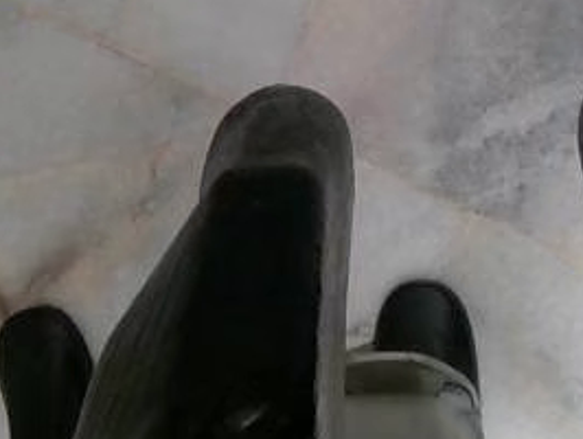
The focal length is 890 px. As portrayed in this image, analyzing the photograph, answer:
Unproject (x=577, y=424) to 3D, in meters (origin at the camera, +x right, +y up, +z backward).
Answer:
(0.205, -0.145, -0.644)

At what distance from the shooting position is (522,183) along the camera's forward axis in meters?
0.64

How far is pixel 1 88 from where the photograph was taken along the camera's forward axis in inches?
27.97

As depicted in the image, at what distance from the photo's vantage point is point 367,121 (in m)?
0.66

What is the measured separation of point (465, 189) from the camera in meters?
0.65

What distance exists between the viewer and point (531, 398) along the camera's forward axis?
2.128 feet

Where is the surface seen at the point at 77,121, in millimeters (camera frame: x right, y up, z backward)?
(-165, 77, -700)

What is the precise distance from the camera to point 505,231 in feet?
2.11

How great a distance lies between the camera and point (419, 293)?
650 millimetres

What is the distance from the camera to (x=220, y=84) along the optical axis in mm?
678

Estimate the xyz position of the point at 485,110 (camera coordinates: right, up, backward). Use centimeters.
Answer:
(14.3, 7.9, -64.0)

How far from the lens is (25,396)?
67.9cm
